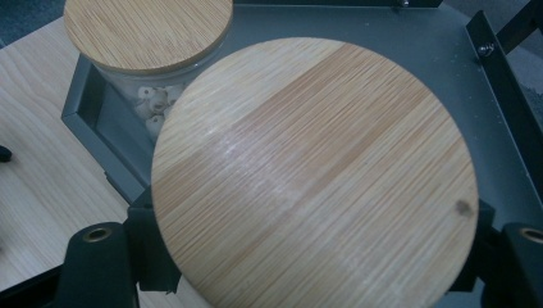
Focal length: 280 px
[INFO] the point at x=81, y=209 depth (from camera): 11 in
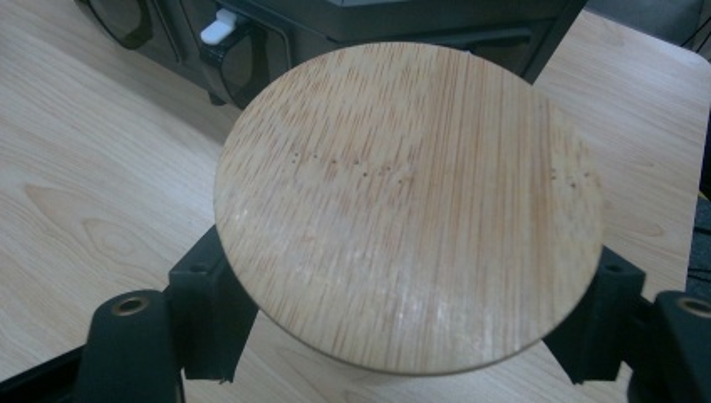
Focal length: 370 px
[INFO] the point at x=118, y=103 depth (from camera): 12 in
